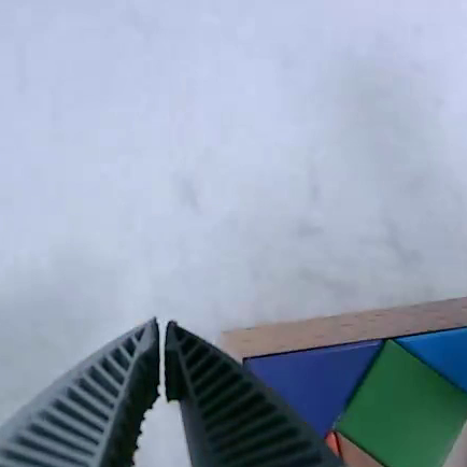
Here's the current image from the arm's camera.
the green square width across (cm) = 3.4
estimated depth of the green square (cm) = 15.7
